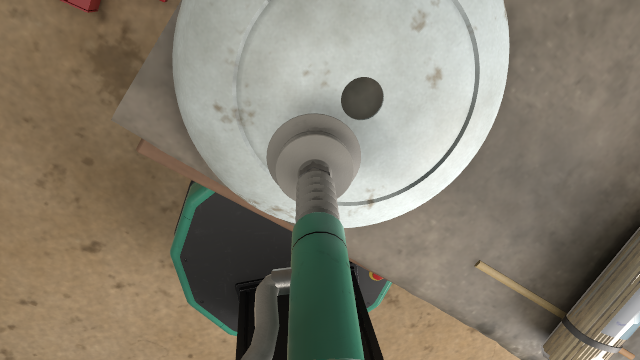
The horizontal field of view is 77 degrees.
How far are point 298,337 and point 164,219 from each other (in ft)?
3.686

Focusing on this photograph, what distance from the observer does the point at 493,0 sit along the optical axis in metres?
0.222

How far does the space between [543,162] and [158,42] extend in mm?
284

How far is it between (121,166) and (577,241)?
40.14 inches

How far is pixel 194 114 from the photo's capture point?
0.751 feet

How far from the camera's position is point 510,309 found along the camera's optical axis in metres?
0.373

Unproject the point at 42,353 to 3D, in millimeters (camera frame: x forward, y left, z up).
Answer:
(1268, 879, -550)

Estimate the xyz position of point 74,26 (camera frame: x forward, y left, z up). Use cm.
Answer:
(89.1, 54.7, 34.2)

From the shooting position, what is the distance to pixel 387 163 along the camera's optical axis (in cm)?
24.0

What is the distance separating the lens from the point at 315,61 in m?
0.207

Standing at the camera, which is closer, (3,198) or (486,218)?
(486,218)

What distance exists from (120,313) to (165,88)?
4.004 feet

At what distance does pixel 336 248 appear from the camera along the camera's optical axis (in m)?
0.118

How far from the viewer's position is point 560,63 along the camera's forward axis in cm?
27.5

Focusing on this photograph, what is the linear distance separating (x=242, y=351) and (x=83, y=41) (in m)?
0.764

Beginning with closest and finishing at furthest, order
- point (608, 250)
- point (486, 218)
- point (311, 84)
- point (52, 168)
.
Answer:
point (311, 84) → point (486, 218) → point (608, 250) → point (52, 168)

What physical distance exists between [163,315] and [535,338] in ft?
3.798

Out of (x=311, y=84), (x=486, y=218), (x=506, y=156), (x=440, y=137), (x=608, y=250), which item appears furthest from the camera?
(x=608, y=250)

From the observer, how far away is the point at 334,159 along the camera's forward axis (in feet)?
0.569

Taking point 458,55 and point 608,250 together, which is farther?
point 608,250

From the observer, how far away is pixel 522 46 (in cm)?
26.6

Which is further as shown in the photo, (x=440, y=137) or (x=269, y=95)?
(x=440, y=137)

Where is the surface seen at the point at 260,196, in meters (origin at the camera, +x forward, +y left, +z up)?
(0.251, 0.037, -0.010)
